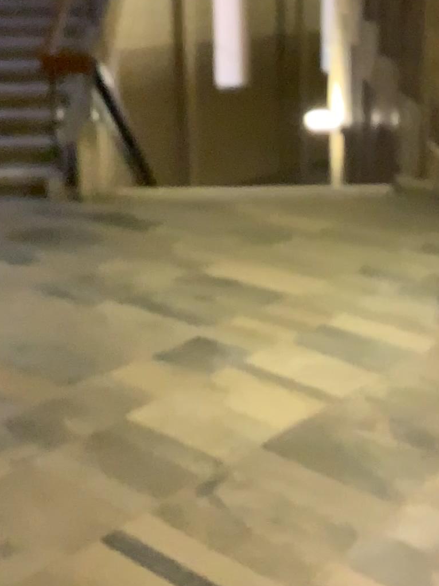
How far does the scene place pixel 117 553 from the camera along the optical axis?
2.38 meters

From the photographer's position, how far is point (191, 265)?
15.2 feet

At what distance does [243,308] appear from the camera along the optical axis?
13.2 ft

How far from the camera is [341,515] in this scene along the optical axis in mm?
2515

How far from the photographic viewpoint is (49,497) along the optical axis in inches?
103

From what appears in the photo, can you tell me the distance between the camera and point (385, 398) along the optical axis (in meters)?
3.15

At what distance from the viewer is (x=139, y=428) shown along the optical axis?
2992 millimetres

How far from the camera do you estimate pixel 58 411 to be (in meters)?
3.11

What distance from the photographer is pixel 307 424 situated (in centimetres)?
299

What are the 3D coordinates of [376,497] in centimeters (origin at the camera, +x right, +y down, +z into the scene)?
(42, 55, 258)
